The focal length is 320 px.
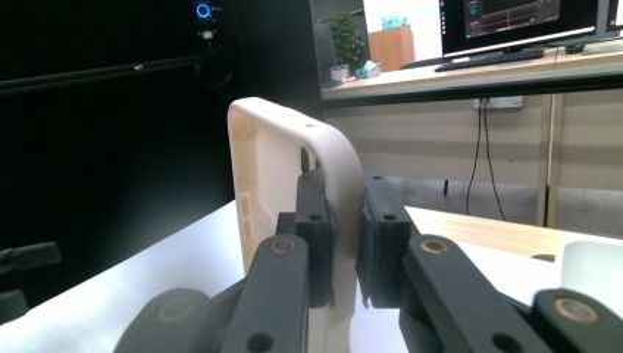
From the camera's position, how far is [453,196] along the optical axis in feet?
5.464

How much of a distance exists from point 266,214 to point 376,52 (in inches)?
167.22

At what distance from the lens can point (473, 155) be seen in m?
1.409

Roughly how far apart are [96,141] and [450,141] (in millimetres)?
1464

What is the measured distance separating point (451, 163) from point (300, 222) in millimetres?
1559

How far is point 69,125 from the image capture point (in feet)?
3.684

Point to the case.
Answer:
[275, 161]

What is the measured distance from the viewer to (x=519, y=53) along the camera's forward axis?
1435mm

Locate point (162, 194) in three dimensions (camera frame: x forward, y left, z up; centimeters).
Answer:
(140.6, 65.6, -8.5)

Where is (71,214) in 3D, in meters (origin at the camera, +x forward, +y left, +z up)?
(1.157, 0.875, -0.140)

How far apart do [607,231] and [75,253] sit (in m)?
2.084

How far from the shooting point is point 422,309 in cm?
6.8

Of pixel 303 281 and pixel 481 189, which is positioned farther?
pixel 481 189

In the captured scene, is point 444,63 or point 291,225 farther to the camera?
point 444,63

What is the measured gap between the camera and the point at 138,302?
0.423 metres

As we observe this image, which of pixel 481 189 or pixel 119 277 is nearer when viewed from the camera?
pixel 119 277

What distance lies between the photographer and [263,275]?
0.203 ft

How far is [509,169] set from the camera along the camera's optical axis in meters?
1.362
